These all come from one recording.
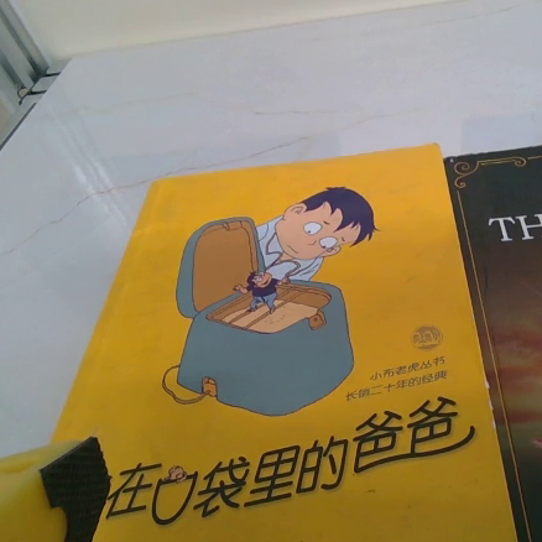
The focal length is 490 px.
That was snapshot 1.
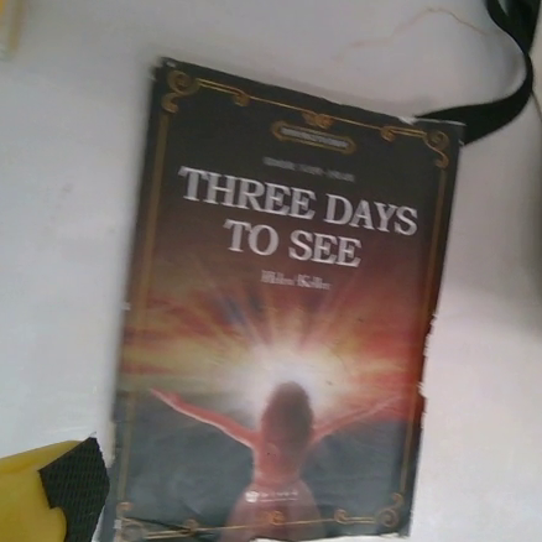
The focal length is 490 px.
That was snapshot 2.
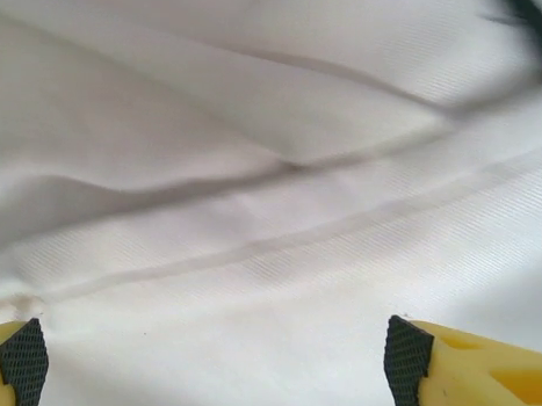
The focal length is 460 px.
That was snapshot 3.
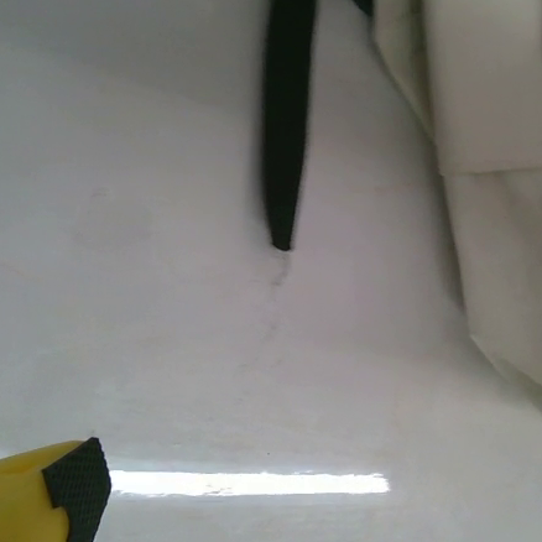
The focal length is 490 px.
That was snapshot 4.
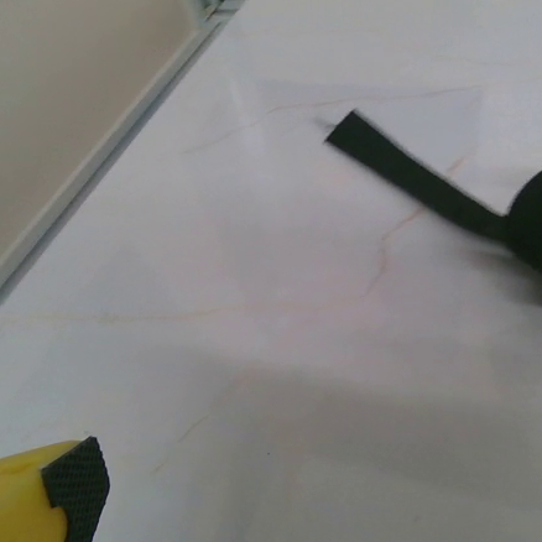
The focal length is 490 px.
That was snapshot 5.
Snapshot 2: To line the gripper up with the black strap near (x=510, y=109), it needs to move 96 mm right.
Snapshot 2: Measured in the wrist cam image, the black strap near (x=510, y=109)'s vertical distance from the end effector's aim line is 42 mm up.
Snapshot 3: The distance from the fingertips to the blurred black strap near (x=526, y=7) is 150 mm.
